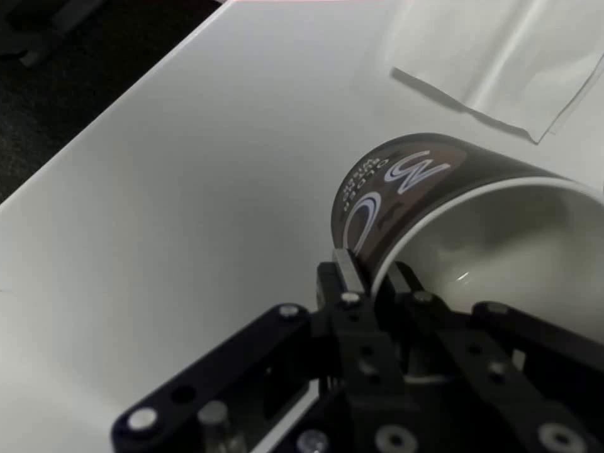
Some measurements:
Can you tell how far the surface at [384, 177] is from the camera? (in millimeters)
180 millimeters

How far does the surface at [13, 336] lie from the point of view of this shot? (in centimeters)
36.4 centimeters

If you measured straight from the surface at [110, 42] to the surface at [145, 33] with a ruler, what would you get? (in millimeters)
91 millimeters

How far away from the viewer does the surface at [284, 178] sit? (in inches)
13.5 inches

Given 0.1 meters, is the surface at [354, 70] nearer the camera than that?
no

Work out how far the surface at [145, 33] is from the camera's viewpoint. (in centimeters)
106.3 centimeters

